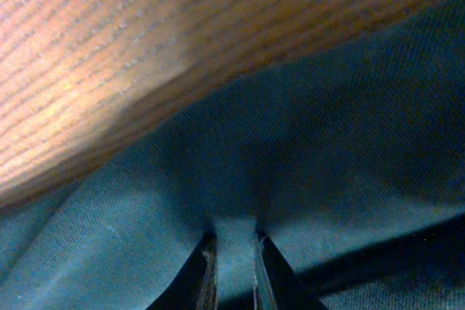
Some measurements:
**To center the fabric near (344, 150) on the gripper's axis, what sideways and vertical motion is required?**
right 3.6 centimetres, up 3.5 centimetres

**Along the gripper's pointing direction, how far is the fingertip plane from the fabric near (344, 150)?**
1.1 centimetres

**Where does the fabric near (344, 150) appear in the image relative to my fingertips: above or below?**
above

